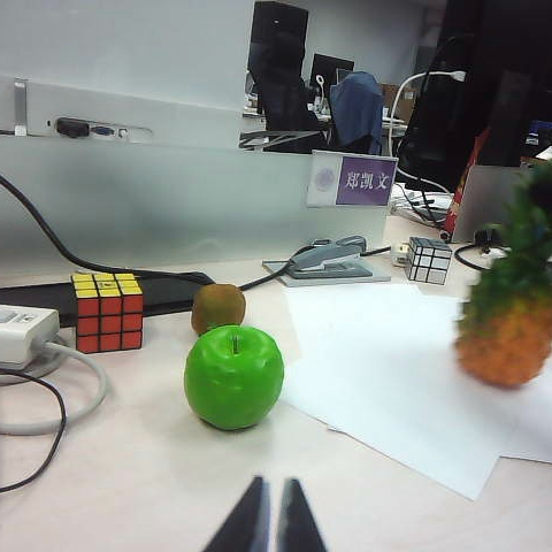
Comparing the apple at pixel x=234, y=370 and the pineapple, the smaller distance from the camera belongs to the apple.
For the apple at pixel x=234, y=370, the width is three inches.
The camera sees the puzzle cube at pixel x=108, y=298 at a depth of nineteen inches.
